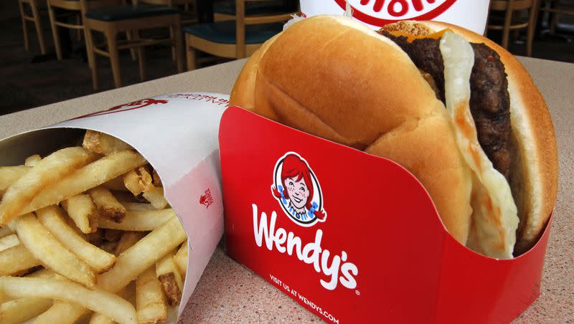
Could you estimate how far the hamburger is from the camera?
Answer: 22.9 centimeters, roughly.
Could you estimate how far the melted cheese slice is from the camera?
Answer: 22.5 centimeters, roughly.
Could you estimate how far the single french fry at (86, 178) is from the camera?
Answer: 28.2 centimeters, roughly.
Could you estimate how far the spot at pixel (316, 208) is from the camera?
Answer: 25.1 centimeters, roughly.
